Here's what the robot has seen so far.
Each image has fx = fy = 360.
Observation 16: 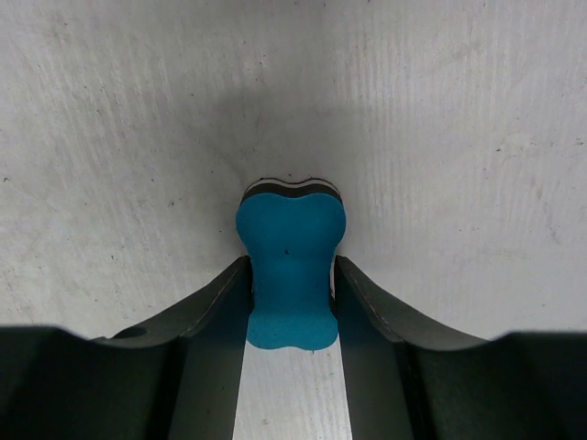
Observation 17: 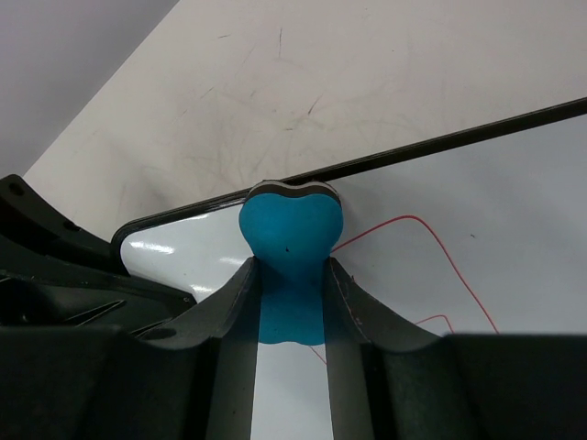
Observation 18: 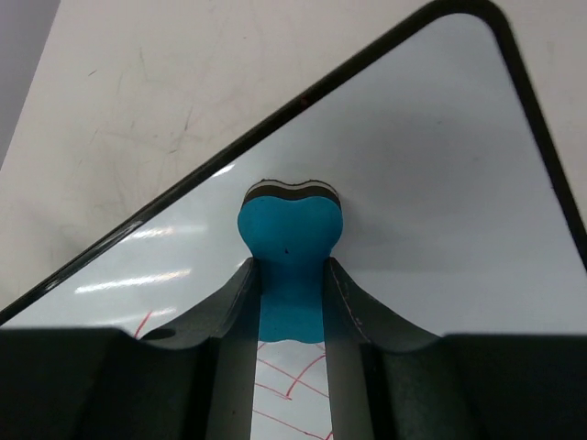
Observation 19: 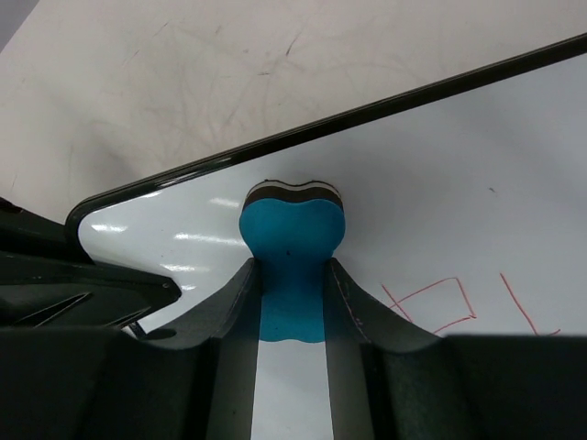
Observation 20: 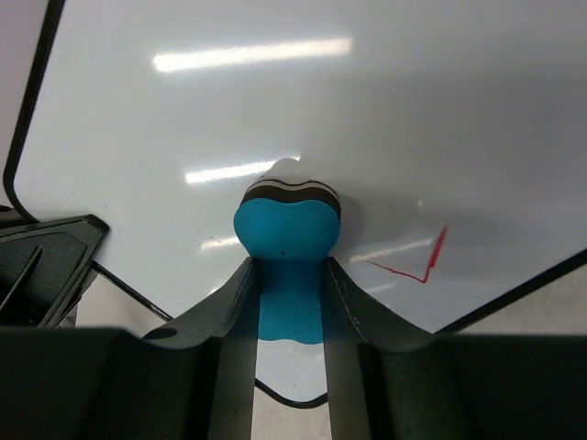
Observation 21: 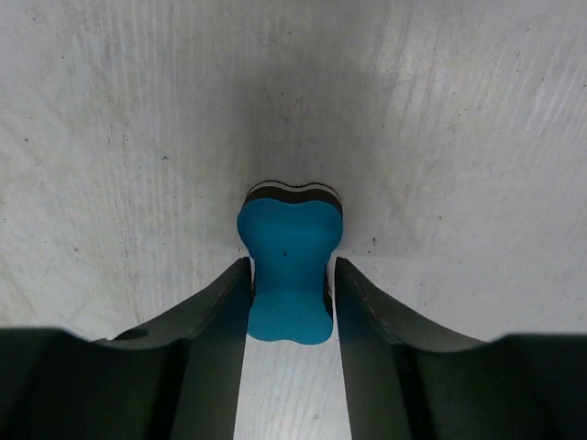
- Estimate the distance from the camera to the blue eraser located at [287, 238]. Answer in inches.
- Roughly 5.2 inches
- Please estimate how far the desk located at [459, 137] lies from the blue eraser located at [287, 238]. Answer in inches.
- Roughly 2.9 inches
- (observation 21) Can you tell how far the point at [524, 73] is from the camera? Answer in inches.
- Roughly 4.7 inches
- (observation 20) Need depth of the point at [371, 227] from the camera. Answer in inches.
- Roughly 5.7 inches
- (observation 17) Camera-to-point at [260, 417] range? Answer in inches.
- Roughly 11.3 inches
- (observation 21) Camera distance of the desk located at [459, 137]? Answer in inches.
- Roughly 5.1 inches
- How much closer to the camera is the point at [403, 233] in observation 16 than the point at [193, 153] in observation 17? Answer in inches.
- 9.3 inches
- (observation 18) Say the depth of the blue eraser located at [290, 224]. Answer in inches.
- Roughly 5.3 inches
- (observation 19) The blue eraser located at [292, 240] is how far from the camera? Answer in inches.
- Roughly 5.3 inches
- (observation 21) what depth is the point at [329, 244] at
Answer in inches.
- Roughly 5.3 inches
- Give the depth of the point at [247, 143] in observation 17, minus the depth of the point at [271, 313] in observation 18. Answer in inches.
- 8.4 inches
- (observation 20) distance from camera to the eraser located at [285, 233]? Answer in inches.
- Roughly 5.2 inches
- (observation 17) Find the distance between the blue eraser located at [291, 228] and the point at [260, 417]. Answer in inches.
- Roughly 8.7 inches
